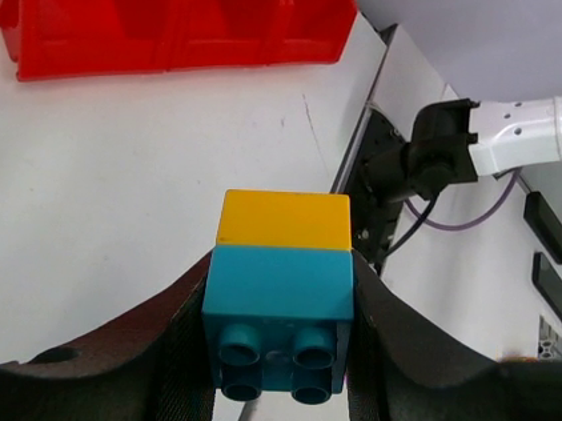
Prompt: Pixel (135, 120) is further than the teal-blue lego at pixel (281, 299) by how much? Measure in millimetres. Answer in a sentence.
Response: The difference in camera distance, pixel (135, 120) minus the teal-blue lego at pixel (281, 299), is 332 mm.

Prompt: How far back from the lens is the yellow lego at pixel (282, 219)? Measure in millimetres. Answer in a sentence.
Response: The camera sees the yellow lego at pixel (282, 219) at a depth of 125 mm.

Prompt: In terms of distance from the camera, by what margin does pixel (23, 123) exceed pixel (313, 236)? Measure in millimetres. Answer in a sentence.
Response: The depth offset of pixel (23, 123) relative to pixel (313, 236) is 257 mm.

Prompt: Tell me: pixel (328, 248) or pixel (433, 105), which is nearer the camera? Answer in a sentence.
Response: Of the two, pixel (328, 248) and pixel (433, 105), the one nearest the camera is pixel (328, 248).

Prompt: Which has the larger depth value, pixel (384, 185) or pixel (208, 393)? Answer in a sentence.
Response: When pixel (384, 185) and pixel (208, 393) are compared by camera distance, the farther is pixel (384, 185).

